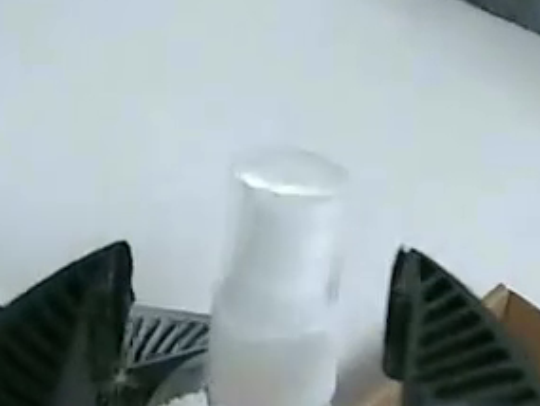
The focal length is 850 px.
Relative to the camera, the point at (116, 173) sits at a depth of 46 centimeters.
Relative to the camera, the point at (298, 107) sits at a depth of 50 centimeters.
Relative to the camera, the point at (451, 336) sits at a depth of 10 centimeters.
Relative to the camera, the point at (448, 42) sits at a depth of 54 centimeters.
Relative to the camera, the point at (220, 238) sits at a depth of 43 centimeters.
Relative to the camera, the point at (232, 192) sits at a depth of 45 centimeters.
